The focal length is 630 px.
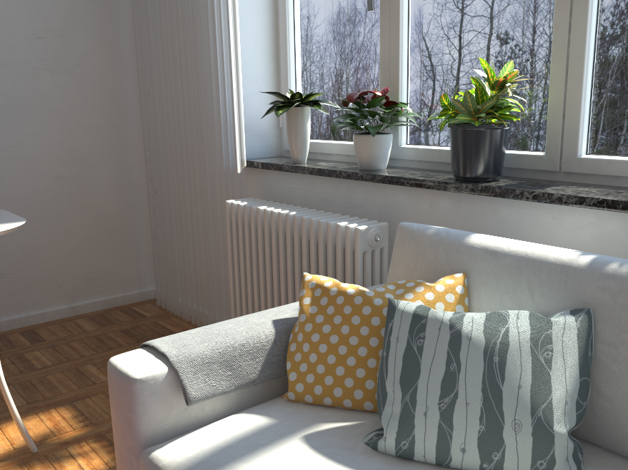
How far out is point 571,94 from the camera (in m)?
1.92

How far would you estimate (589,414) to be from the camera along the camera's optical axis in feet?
4.34

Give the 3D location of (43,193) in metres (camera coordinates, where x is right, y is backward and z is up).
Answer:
(-1.48, -3.54, 0.23)

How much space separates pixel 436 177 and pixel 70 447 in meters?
1.61

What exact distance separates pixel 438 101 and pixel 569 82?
1.82 ft

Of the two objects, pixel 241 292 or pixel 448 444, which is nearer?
pixel 448 444

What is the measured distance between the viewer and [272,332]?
65.0 inches

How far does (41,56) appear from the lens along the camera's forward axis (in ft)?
11.3

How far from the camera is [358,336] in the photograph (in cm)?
154

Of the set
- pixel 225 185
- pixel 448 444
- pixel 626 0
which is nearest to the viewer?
pixel 448 444

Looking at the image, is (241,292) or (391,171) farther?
(241,292)

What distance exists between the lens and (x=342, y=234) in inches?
86.9

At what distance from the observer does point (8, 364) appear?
3.04 meters

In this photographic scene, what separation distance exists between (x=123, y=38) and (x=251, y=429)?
2.90 meters

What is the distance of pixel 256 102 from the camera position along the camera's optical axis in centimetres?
302

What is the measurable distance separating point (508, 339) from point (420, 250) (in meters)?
0.50

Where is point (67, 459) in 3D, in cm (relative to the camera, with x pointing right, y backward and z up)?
(-85, -219, -78)

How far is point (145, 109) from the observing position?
11.7 ft

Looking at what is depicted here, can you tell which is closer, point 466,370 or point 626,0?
point 466,370

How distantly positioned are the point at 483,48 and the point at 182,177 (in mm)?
1753

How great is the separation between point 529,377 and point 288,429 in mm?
548

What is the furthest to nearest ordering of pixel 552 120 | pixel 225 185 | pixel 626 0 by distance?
pixel 225 185
pixel 552 120
pixel 626 0

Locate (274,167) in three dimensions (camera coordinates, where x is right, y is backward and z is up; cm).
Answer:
(-17, -277, 29)
